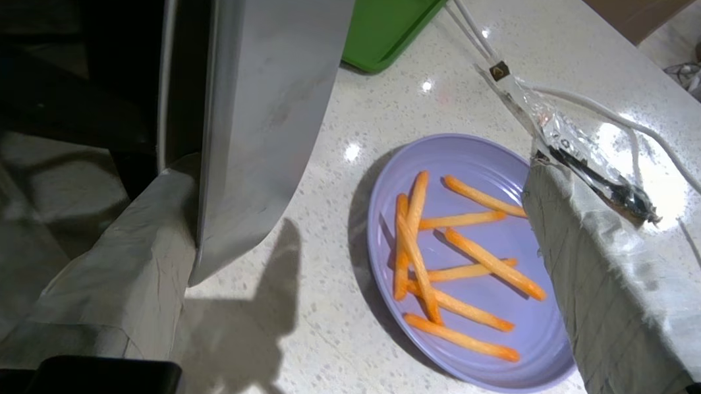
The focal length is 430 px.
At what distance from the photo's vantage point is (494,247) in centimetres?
34.1

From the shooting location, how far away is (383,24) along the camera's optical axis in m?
0.397

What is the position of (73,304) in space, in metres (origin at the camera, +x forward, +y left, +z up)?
(0.072, 0.049, -0.019)

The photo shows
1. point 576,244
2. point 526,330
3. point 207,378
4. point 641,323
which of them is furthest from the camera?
point 526,330

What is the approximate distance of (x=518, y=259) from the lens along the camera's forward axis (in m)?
0.347

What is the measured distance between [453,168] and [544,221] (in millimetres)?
237

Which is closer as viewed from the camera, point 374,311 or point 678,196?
point 374,311

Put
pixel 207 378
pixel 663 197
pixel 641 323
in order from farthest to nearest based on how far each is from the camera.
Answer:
pixel 663 197, pixel 207 378, pixel 641 323

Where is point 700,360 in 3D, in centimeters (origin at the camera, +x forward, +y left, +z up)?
(7.2, -5.8, -2.7)

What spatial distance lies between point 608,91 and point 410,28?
0.265 metres

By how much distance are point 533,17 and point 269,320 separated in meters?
0.469

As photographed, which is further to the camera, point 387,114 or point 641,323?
point 387,114

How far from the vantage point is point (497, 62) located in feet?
1.463

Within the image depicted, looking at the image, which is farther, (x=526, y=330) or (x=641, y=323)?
(x=526, y=330)

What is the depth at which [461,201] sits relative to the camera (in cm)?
34.6

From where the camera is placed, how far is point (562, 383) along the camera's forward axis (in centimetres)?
32.2

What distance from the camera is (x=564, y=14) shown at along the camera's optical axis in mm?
539

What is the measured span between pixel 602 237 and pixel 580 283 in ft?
0.039

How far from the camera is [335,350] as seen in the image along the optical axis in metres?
0.262

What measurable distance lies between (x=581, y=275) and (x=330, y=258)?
0.201 m

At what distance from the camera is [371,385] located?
0.857 feet

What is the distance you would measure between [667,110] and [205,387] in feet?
1.960

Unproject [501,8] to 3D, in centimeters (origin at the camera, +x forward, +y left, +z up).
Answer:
(49.3, -17.5, 22.0)
